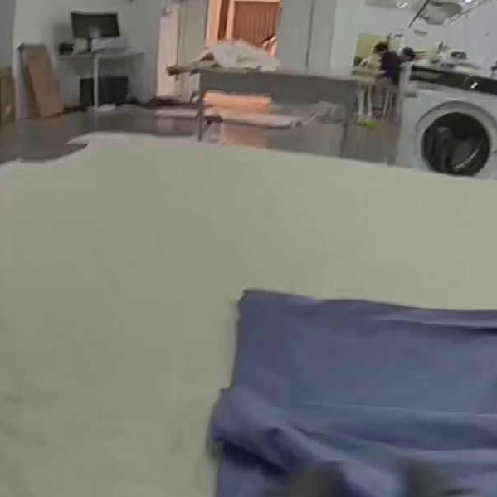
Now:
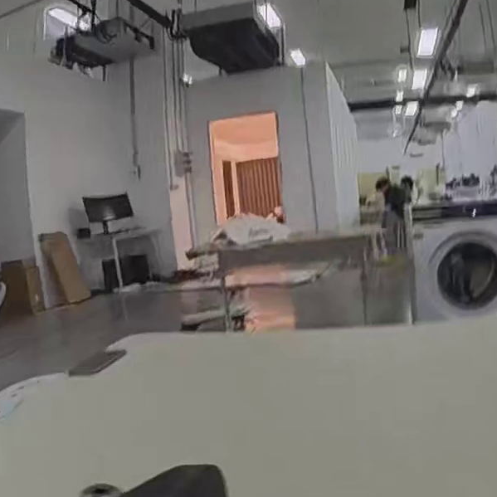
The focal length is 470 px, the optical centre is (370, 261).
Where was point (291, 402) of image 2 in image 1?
[256, 209]
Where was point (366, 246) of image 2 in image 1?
[353, 101]
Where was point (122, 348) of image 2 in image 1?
[84, 141]
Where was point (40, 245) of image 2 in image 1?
[18, 55]
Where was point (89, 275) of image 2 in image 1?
[65, 90]
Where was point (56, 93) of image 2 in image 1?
out of view
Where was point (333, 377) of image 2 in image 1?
[305, 194]
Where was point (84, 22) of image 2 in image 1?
out of view
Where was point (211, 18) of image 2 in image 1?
out of view
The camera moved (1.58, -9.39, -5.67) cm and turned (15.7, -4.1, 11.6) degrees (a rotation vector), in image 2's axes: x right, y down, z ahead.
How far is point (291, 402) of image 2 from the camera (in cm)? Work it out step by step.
Match in image 1: (256, 209)
Lens distortion: too large to triangulate
Depth by eye ~ 76.7 cm
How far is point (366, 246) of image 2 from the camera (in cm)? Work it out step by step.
Match in image 1: (353, 101)
Lens distortion: too large to triangulate
Depth by eye ~ 236.4 cm
